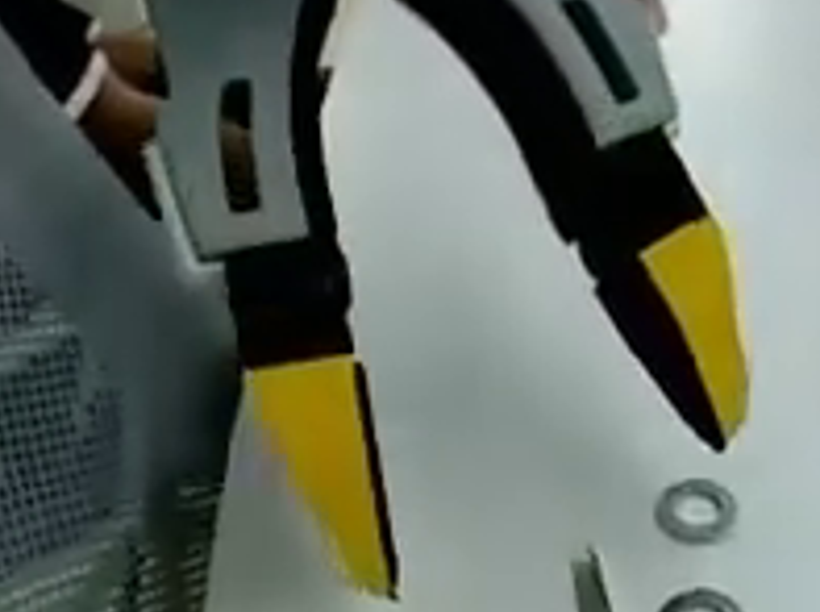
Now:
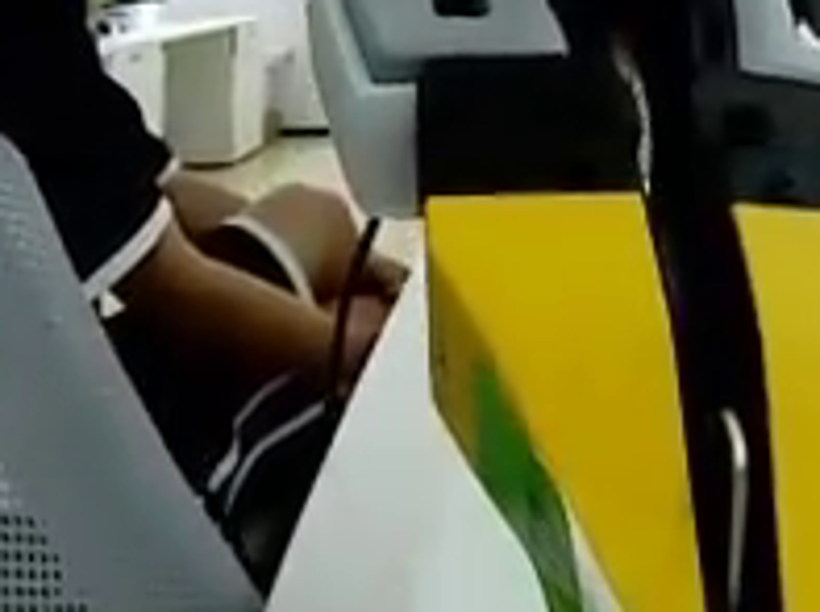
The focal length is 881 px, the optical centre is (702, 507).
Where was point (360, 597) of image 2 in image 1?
hidden
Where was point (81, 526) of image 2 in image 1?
[88, 302]
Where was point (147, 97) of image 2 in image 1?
out of view
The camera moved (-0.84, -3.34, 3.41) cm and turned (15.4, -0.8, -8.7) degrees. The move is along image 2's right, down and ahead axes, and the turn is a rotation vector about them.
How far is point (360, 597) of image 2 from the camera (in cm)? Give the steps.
Same point in image 1: hidden, so can't triangulate
Depth ≈ 24.3 cm
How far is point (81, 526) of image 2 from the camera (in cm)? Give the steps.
Same point in image 1: (88, 302)
Lens distortion: too large to triangulate
Depth ≈ 18.7 cm
